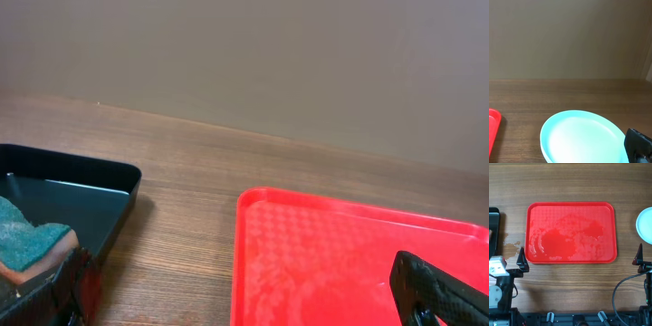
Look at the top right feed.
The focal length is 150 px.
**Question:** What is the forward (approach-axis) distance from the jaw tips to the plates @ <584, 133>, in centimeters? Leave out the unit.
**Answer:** 19.0

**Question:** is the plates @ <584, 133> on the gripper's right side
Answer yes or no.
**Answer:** Yes

